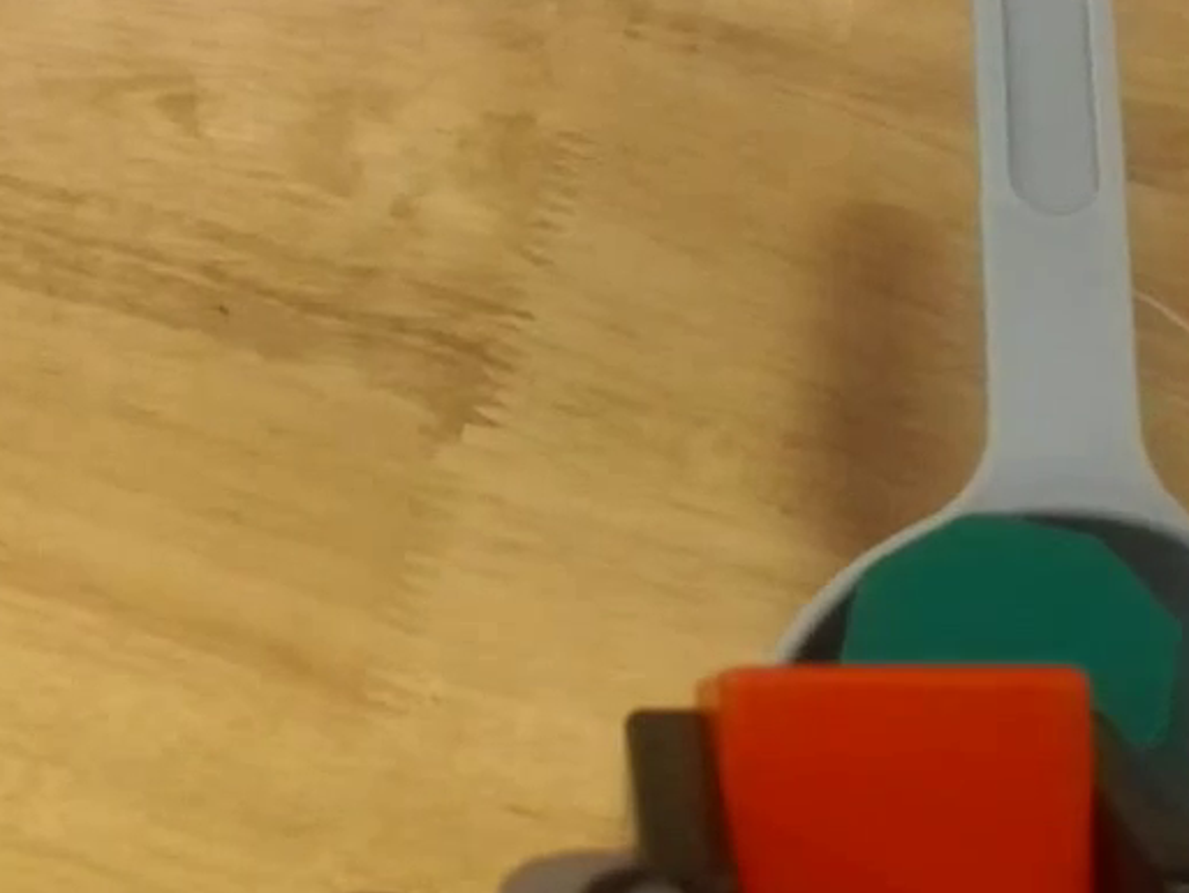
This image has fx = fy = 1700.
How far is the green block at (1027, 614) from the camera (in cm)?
19.1
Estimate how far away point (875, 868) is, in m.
0.151
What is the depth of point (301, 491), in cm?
26.8
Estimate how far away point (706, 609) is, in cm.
26.6
